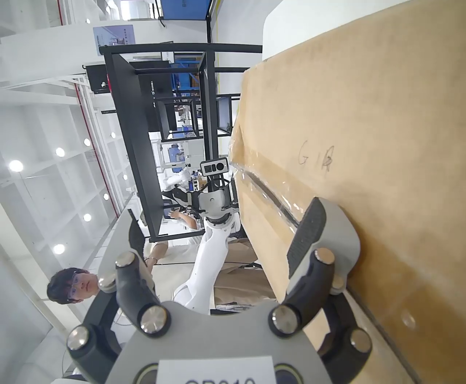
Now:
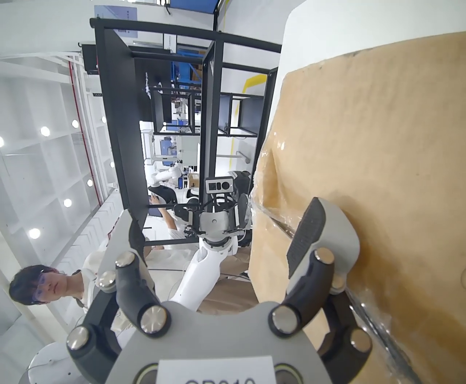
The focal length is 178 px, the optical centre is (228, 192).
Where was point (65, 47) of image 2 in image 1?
[71, 71]
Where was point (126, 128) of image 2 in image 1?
[138, 138]
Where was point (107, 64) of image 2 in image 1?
[118, 85]
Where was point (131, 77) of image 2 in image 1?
[137, 92]
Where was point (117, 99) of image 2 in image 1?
[128, 113]
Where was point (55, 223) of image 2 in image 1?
[78, 237]
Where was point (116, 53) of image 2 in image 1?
[122, 73]
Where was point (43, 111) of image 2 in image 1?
[56, 133]
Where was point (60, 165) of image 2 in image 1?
[77, 182]
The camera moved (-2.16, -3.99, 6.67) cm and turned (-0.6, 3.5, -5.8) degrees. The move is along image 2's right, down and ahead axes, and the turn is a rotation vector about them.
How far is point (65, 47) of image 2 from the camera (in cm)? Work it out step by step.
In image 1: (71, 71)
Lens distortion: too large to triangulate
Depth ≈ 230.8 cm
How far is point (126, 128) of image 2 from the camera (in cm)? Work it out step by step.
In image 1: (138, 138)
Lens distortion: small
Corrected for the turn = (138, 138) rotated by (0.6, -3.5, 5.8) degrees = (130, 124)
Shift in x = 130 − 126 = 4 px, too small to triangulate
Depth ≈ 59.7 cm
